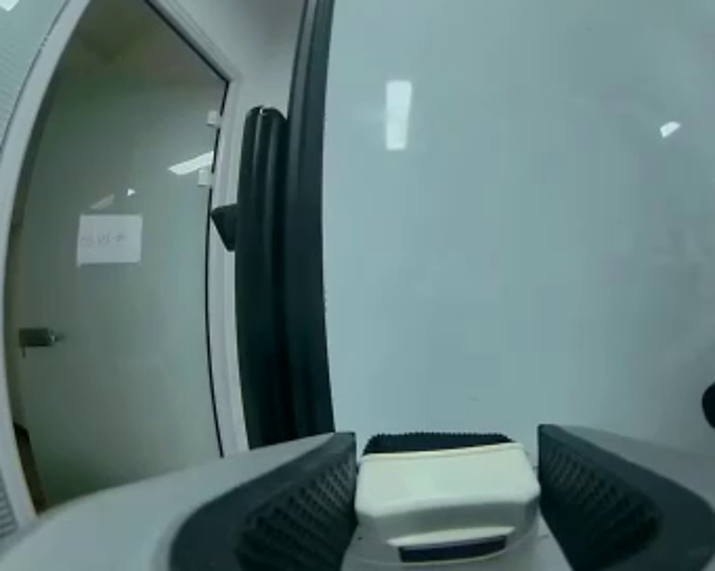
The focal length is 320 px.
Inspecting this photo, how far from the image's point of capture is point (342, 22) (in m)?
0.16

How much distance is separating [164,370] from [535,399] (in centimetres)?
149.9

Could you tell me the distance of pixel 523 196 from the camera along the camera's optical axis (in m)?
0.13

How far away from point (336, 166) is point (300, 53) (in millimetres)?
77

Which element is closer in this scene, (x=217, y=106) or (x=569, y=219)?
(x=569, y=219)

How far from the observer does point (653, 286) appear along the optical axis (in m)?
0.12

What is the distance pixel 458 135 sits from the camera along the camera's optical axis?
0.14 metres

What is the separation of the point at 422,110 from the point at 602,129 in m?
0.10

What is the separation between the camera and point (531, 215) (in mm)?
132

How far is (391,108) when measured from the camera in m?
0.15

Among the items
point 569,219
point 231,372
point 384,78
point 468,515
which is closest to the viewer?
point 468,515

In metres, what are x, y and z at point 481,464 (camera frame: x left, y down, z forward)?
(-0.031, 0.049, 0.074)

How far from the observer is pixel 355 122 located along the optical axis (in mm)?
152

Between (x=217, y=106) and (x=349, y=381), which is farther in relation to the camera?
(x=217, y=106)

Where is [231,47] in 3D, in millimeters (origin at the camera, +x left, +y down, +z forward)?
(703, -1198, 1418)

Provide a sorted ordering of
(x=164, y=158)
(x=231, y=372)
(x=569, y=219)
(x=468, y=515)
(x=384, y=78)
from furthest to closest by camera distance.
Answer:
(x=231, y=372)
(x=164, y=158)
(x=384, y=78)
(x=569, y=219)
(x=468, y=515)

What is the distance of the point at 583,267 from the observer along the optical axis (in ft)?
0.41

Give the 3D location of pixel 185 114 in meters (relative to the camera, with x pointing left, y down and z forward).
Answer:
(0.821, -0.766, 1.339)

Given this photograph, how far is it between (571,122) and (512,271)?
90 millimetres

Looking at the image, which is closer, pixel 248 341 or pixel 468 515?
pixel 468 515

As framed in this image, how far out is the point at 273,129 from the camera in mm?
150

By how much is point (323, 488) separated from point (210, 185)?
1.68 meters

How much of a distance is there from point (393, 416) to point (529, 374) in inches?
2.60
